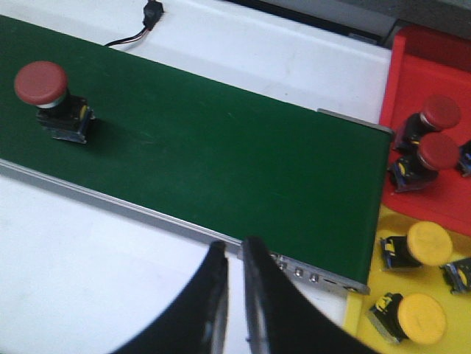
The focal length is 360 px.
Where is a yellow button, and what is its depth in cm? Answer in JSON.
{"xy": [429, 241], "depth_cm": 30.9}
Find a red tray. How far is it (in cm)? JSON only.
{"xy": [430, 60], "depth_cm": 47.8}
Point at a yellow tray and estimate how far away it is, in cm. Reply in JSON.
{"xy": [425, 279], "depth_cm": 36.8}
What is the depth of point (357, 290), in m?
0.307
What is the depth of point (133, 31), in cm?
47.7
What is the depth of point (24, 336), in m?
0.336
